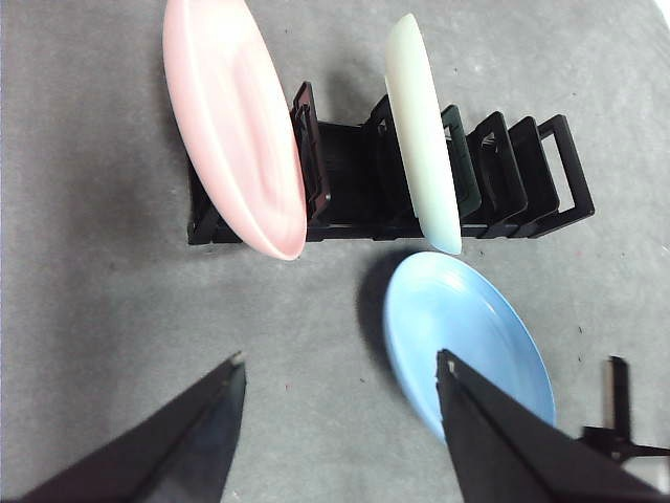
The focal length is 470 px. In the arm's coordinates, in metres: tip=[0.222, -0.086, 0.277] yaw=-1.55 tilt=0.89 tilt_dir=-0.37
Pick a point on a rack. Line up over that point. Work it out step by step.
Rack: pixel (345, 178)
Spot straight below the gripper: (188, 438)
Offset right in the image ≈ 0.112 m
Offset up in the image ≈ 0.234 m
Image right, in the arm's axes = (cos(yaw), sin(yaw)) = (cos(-1.55), sin(-1.55)) = (0.021, -1.000)
Image up, in the arm's axes = (-sin(yaw), cos(yaw)) = (1.000, 0.021)
Move = offset right × image right + offset up × image up = 0.112 × (0.021, -1.000) + 0.234 × (1.000, 0.021) = (0.236, -0.107) m
Goal = tip + move = (0.222, -0.086) + (0.236, -0.107) = (0.458, -0.193) m
Length of the move = √(0.236² + (-0.107)²) = 0.259 m
Lined up before the move (within 0.02 m)? 0.259 ≥ 0.02, so no
